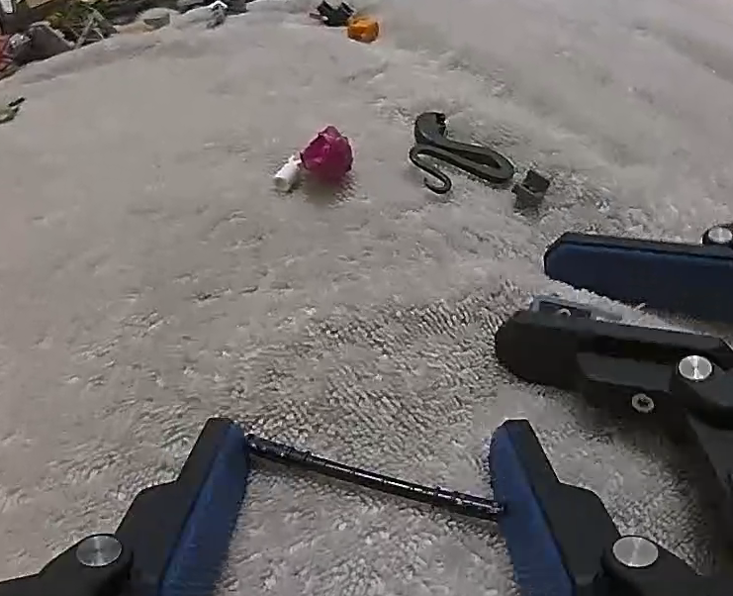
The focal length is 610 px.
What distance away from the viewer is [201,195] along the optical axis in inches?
6.82

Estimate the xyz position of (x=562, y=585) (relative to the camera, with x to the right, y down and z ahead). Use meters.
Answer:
(0.027, 0.040, 0.074)

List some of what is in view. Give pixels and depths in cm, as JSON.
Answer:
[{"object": "thin black rod", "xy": [372, 483], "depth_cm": 11.0}, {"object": "bed", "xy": [135, 308], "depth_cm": 14.0}]

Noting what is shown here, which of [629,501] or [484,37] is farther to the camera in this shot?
[484,37]

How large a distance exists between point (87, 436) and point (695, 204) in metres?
0.189

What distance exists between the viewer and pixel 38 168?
0.612 feet

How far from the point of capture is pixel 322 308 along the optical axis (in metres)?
0.143

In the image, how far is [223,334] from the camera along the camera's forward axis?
0.136 meters

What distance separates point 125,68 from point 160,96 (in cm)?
4.6

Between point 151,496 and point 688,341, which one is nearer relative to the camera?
point 151,496

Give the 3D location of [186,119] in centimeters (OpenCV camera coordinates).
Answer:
(-6.6, -6.5, 20.9)

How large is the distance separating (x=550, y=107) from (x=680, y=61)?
0.114 metres

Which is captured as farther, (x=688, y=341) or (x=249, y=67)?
(x=249, y=67)

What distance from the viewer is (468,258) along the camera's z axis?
157 millimetres

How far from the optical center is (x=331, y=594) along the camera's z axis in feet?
0.313

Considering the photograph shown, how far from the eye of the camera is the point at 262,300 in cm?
14.4

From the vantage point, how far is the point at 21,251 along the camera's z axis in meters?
0.154

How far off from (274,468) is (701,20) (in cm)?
37.8
